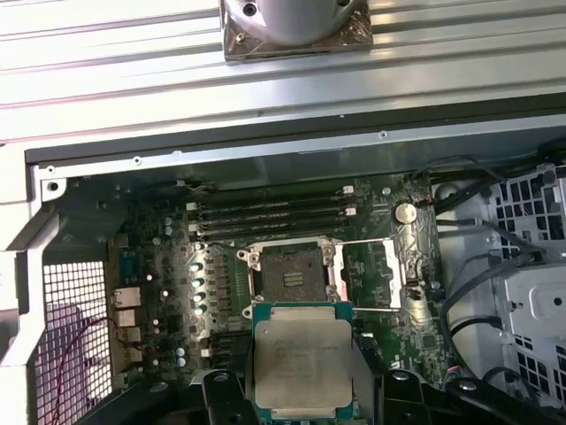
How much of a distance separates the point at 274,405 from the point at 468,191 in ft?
0.952

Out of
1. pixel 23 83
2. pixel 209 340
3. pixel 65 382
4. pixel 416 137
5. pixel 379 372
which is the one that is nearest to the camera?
pixel 379 372

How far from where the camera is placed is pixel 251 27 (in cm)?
35.4

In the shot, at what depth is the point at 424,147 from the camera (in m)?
0.251

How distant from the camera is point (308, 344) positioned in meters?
0.156

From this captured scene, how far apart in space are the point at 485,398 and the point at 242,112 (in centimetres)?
33.3

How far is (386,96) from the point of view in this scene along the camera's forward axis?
36.7cm

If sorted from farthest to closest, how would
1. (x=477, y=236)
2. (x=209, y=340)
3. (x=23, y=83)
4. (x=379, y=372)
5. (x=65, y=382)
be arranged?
(x=23, y=83) → (x=477, y=236) → (x=209, y=340) → (x=65, y=382) → (x=379, y=372)

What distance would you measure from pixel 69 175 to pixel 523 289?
0.311m

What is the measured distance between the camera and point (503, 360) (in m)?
0.342

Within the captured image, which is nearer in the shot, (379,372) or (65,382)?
(379,372)

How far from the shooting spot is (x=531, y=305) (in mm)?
250

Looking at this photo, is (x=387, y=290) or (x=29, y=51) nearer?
(x=387, y=290)

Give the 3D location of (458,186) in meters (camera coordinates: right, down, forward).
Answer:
(0.181, -0.031, 0.355)

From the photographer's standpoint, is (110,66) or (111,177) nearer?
(111,177)

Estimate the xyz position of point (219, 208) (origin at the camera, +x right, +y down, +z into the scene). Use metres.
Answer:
(-0.059, -0.008, 0.340)

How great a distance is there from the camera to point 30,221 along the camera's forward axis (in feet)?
0.654

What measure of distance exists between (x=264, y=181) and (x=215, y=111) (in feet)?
0.347

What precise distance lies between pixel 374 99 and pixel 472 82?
0.340 ft

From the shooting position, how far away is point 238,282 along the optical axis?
1.104 ft

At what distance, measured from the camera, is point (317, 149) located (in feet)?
0.641

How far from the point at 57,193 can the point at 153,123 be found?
19.5 centimetres

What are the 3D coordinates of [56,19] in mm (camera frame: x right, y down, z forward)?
(-250, -220, 386)
